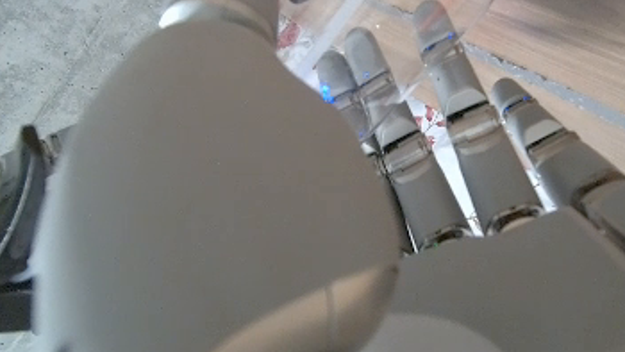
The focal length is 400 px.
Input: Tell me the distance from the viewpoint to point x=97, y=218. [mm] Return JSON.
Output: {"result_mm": 50}
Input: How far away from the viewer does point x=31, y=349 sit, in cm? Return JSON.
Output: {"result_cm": 110}
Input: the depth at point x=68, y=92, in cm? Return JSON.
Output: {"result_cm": 82}
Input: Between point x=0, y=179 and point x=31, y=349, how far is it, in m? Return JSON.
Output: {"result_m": 1.09}
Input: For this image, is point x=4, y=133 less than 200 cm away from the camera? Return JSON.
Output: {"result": true}
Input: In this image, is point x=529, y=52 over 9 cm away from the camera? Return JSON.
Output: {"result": true}
